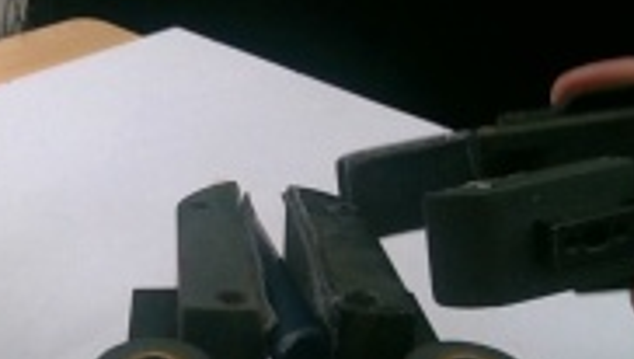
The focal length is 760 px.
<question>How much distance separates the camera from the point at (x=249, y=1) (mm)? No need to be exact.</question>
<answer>Close to 1302 millimeters.</answer>
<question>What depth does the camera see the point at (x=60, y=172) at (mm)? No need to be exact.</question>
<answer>417 millimeters or so.</answer>
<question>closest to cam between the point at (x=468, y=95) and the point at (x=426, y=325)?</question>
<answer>The point at (x=426, y=325) is closer to the camera.</answer>
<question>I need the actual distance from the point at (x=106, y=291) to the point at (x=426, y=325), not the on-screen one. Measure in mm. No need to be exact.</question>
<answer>roughly 275 millimeters</answer>
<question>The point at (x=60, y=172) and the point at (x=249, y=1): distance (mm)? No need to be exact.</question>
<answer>They're about 933 millimeters apart.</answer>
